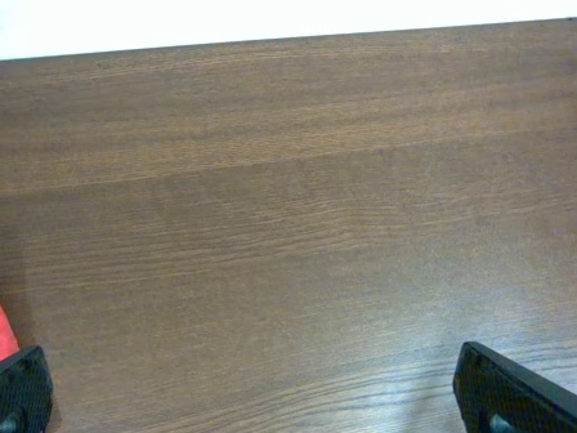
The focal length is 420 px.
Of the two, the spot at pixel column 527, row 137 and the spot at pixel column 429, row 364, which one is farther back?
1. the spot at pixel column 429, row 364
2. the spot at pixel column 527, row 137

2.

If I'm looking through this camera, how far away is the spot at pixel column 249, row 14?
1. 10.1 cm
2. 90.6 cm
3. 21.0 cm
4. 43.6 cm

4.

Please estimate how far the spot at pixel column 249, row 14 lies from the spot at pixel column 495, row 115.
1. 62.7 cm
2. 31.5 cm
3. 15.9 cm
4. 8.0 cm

2.

